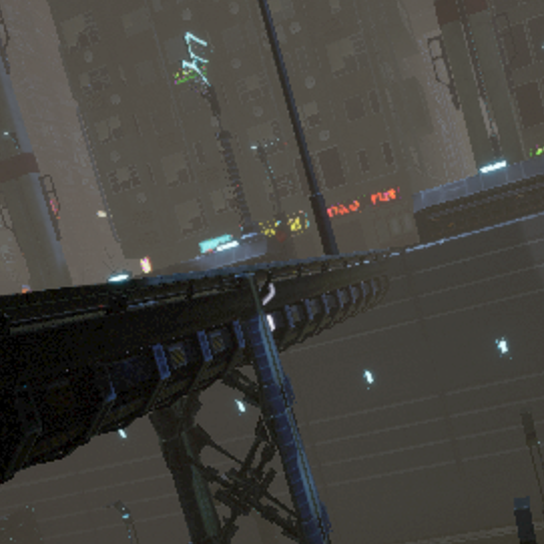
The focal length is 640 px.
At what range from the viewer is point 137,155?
135ft

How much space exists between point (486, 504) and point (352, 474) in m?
5.75

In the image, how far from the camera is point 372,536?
26687mm

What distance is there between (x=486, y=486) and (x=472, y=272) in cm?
885

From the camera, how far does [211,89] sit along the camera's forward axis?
97.0 feet

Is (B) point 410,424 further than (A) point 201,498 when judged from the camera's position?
Yes

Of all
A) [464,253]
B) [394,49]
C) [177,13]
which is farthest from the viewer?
[394,49]

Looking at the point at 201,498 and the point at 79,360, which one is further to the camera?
the point at 201,498

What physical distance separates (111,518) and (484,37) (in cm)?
2787

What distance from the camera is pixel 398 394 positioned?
25.8m

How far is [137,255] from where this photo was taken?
4190cm

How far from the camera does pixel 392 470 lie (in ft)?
85.8

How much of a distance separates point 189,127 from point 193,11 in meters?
6.42

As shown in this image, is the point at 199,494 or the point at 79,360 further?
the point at 199,494

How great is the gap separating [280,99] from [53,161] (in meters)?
52.2

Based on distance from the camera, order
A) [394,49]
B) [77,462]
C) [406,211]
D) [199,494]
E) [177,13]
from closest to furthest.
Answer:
[199,494] → [77,462] → [406,211] → [177,13] → [394,49]

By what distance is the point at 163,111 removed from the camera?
41930 millimetres

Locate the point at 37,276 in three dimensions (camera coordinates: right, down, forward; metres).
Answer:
(-12.15, 0.37, 37.57)

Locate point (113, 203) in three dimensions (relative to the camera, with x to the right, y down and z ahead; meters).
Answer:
(-9.17, -4.00, 41.99)

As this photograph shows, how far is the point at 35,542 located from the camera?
32643mm

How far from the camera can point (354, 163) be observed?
1471 inches

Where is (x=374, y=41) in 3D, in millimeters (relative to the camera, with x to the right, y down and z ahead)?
(6217, -13380, 37946)

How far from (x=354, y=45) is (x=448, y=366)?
20.7 metres
